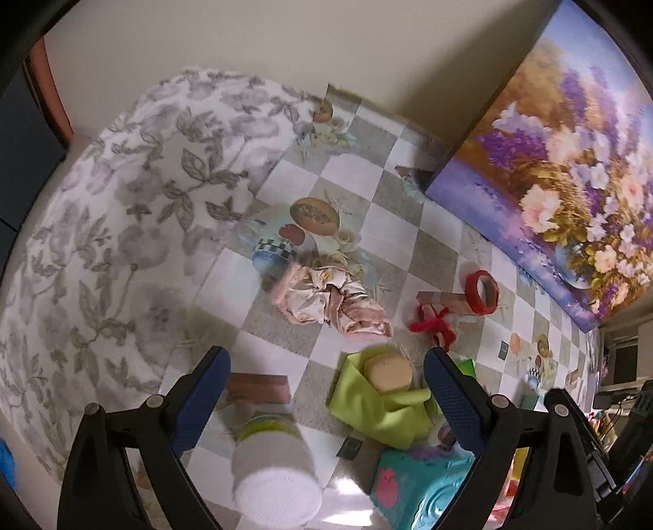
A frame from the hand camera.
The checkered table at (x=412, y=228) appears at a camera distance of 281mm.
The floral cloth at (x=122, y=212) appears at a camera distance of 203mm.
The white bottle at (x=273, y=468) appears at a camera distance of 100mm.
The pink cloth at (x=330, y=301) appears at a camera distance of 209mm.
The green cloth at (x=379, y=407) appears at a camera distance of 184mm.
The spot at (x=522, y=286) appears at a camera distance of 313mm.
